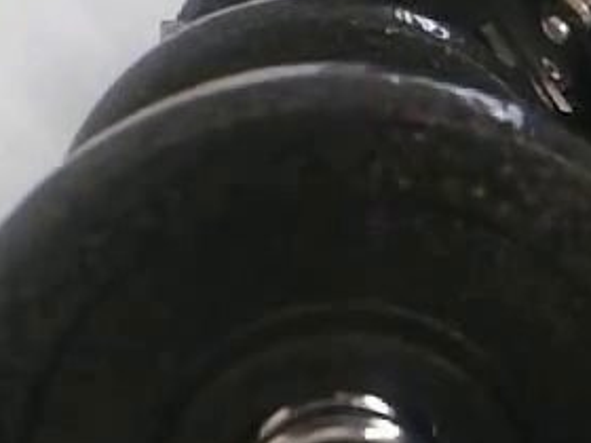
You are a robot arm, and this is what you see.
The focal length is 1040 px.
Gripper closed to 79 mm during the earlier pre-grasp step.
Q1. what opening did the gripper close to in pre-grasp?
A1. 79 mm

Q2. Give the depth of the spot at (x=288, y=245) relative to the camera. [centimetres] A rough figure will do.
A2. 10

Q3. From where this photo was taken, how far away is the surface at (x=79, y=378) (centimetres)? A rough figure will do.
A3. 11

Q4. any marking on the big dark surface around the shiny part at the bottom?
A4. Yes, a faint curved ring arcs around it.

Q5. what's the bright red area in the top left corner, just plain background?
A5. it's pale grey, not red

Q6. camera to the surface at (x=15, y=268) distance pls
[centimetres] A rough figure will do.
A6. 10

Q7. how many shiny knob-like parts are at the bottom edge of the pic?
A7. There is one.

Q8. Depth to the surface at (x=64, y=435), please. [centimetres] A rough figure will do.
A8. 11

